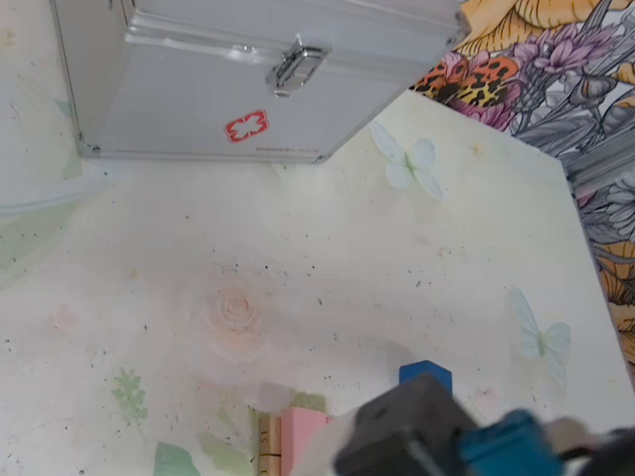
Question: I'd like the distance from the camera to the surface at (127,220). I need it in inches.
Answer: I'd estimate 12.9 inches.

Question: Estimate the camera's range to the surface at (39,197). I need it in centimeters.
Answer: Its depth is about 29.0 centimeters.

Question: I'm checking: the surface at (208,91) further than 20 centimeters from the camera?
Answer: yes

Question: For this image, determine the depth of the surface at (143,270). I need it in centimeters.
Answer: The surface at (143,270) sits about 32.1 centimeters away.

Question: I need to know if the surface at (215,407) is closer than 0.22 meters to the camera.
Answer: no

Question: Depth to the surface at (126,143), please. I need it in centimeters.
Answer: It's roughly 33.2 centimeters from the lens.

